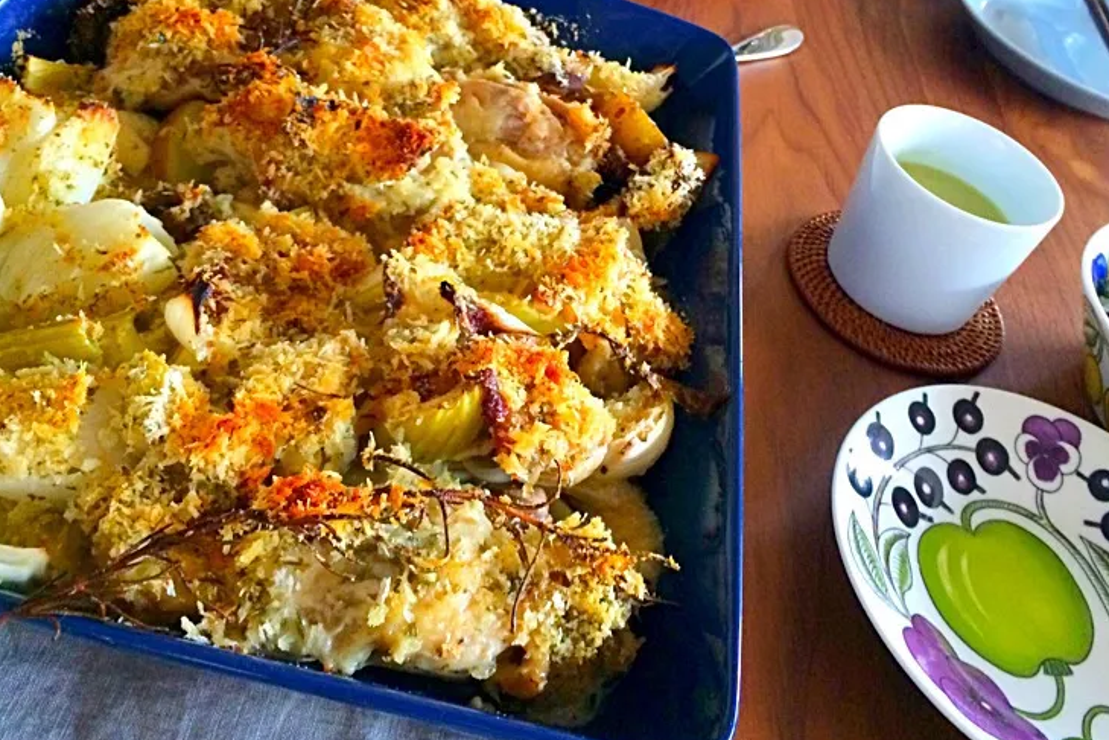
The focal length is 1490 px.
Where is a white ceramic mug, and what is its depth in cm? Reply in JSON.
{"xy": [930, 232], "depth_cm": 61.7}
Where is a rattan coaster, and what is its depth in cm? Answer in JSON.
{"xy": [875, 329], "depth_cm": 64.6}
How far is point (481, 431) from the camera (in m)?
0.502
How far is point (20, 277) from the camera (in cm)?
51.5
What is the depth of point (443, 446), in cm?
50.0
